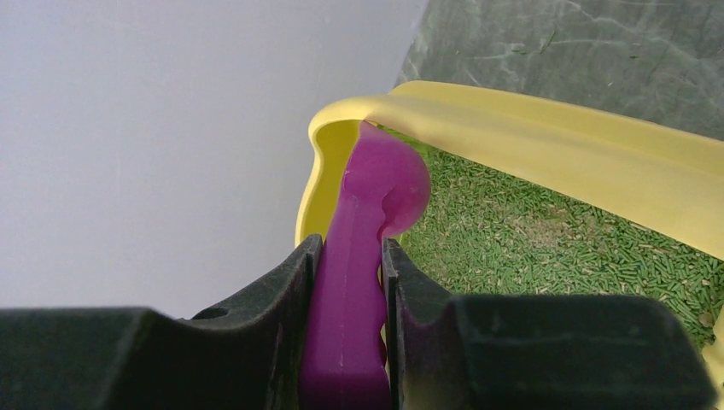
From where the camera sits, does the spot at pixel <242, 36> lie nearer than the spot at pixel <617, 178>? Return JSON.
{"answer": false}

Depth check: which is nearer the camera, the spot at pixel <179, 248> or the spot at pixel <119, 158>? Return JSON.
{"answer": "spot at pixel <119, 158>"}

Quick one: the spot at pixel <87, 328> or the spot at pixel <665, 163>, which is farther out from the camera? Return JSON.
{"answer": "spot at pixel <665, 163>"}

Tell me the distance from the camera to the spot at pixel <458, 125>. [inches] Return JSON.
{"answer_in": 7.5}

